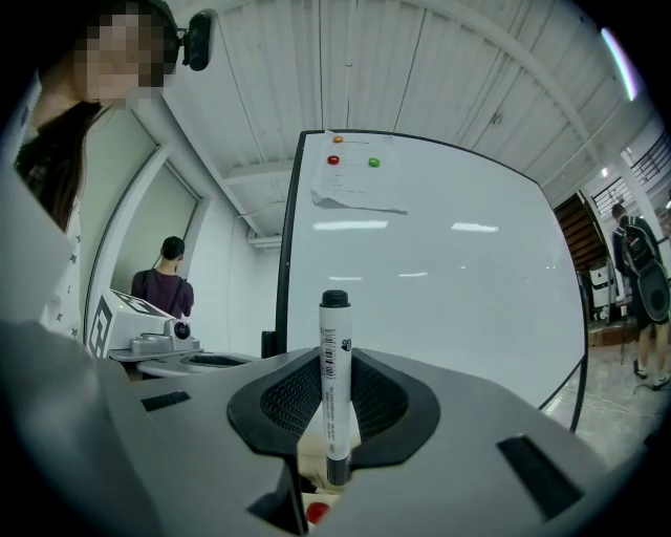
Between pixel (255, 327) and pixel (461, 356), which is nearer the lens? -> pixel (461, 356)
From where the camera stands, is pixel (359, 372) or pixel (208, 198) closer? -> pixel (359, 372)
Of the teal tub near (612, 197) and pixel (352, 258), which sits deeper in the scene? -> No teal tub in this image.
